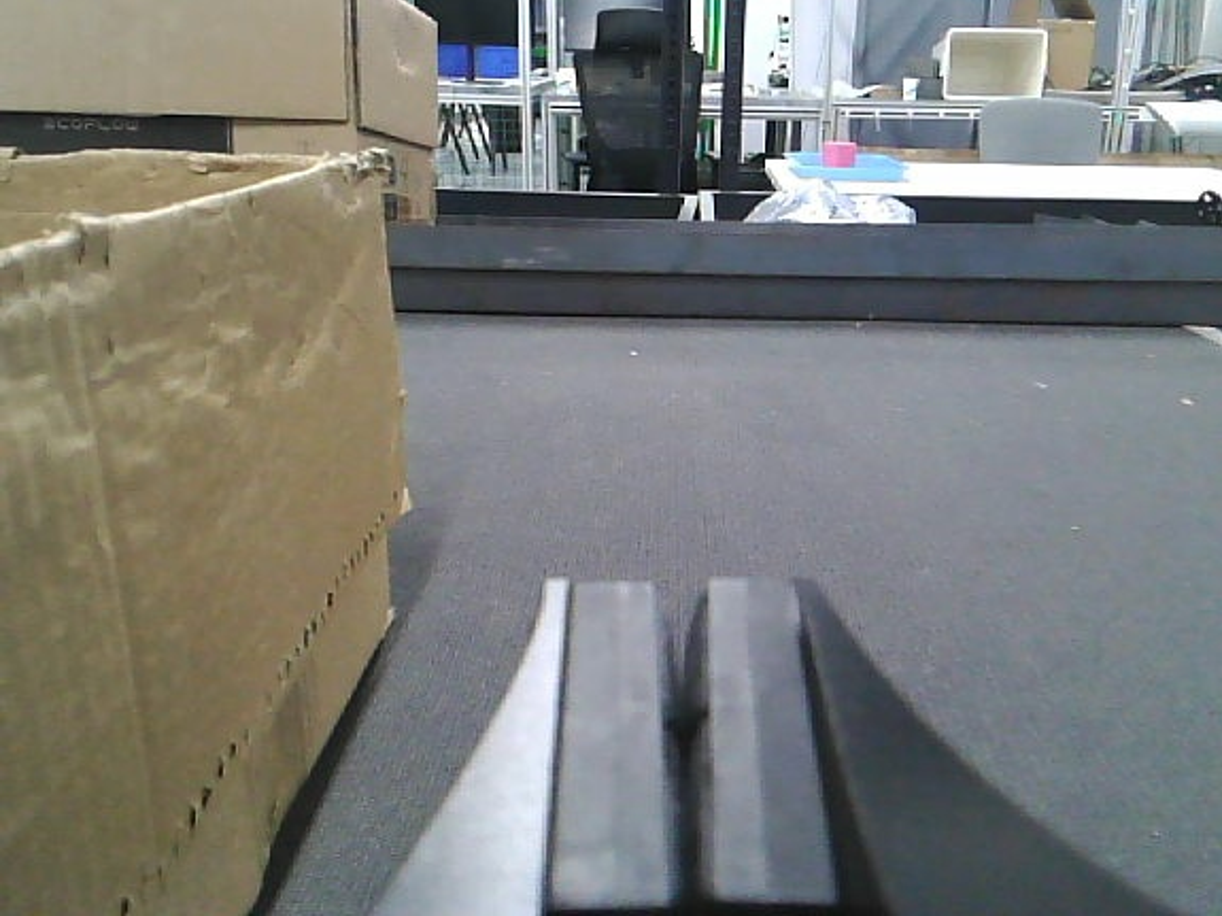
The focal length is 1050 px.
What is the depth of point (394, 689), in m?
0.404
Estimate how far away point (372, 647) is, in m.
0.436
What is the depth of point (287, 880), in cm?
31.5
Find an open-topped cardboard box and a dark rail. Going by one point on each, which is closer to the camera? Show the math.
Open-topped cardboard box: pixel (194, 513), depth: about 25.9 cm
Dark rail: pixel (851, 279), depth: about 93.3 cm
Compare the depths: 25.9 < 93.3
Closer to the camera: open-topped cardboard box
